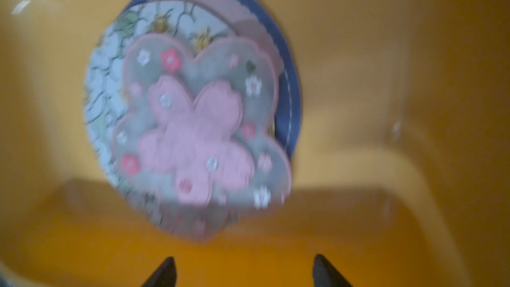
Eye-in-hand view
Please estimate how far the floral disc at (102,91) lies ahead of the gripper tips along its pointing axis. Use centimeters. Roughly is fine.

11 centimeters

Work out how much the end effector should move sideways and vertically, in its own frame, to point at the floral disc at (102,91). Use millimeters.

123 millimeters to the left, 61 millimeters up

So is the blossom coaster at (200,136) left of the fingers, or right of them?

left

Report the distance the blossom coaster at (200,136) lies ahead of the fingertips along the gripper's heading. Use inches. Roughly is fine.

3 inches

